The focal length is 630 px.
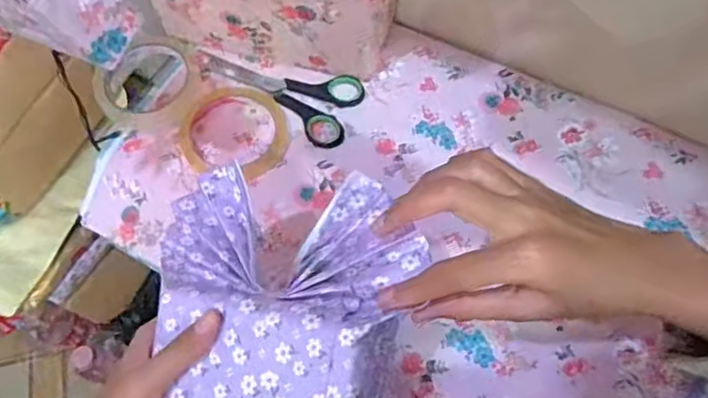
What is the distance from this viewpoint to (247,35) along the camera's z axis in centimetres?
56.5

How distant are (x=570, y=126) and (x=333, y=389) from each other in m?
0.354

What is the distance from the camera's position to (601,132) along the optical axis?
1.824 ft

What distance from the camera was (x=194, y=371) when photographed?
1.152 ft

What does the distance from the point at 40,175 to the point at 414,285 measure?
830 millimetres

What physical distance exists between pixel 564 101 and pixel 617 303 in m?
0.289

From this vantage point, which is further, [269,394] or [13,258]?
[13,258]

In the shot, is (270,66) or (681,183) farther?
(270,66)

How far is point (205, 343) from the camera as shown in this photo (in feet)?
1.129

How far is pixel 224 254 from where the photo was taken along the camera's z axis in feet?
1.232

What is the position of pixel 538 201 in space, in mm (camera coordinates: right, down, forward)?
(93, 1, 317)

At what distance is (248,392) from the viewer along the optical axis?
33.6 cm

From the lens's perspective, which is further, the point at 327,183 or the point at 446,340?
the point at 327,183

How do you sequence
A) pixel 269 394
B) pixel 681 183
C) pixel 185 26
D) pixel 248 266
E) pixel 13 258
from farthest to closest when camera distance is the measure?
pixel 13 258
pixel 185 26
pixel 681 183
pixel 248 266
pixel 269 394

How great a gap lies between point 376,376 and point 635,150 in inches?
13.09

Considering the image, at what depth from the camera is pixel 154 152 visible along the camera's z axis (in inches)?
21.97

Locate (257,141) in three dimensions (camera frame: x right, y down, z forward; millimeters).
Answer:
(-87, -52, 566)

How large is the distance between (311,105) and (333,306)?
0.269 meters

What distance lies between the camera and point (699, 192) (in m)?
0.526

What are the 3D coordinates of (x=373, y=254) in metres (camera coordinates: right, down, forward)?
(0.011, 0.031, 0.350)

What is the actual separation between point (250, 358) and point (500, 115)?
340 mm

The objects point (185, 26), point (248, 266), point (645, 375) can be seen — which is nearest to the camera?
point (248, 266)

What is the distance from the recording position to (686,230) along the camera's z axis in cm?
52.2
